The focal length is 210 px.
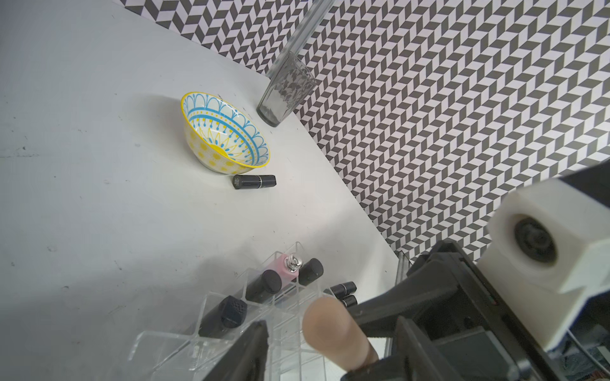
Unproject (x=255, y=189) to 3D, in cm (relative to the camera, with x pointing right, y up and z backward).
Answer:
(-11.3, 2.3, -35.6)

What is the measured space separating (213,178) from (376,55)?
587 mm

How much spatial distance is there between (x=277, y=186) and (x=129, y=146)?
0.216 meters

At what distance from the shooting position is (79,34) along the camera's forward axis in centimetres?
27.1

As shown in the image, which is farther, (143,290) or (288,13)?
(288,13)

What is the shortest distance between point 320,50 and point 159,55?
467mm

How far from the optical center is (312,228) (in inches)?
16.33

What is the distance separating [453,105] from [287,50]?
1.742 feet

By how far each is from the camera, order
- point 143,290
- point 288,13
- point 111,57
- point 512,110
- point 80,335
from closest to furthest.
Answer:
point 80,335, point 143,290, point 111,57, point 512,110, point 288,13

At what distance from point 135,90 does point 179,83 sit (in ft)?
0.308

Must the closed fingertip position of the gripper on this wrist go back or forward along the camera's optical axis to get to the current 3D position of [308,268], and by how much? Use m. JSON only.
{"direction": "forward", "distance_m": 0.129}

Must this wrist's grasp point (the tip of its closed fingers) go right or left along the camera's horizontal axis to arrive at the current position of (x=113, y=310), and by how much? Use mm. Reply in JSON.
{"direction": "left", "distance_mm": 156}

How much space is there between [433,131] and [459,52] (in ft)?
0.615

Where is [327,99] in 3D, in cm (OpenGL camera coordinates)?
(1.4, 32.5, -70.1)

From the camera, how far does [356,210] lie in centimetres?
65.1

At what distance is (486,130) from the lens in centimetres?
56.8

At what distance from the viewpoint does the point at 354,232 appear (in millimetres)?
551

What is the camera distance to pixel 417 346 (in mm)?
73

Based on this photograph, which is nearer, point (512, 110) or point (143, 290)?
point (143, 290)

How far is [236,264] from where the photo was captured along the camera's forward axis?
0.828ft

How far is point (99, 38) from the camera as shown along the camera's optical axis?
0.956 feet

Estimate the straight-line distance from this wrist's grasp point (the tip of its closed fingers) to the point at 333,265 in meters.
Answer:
0.310

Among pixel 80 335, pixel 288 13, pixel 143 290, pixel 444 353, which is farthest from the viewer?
pixel 288 13

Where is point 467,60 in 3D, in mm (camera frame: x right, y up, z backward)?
(369, 352, -551)

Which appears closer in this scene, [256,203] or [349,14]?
[256,203]

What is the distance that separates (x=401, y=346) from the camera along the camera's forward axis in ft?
0.275

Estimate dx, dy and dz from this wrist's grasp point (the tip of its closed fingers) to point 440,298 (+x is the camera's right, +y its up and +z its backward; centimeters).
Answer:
(6.9, -0.2, -3.2)
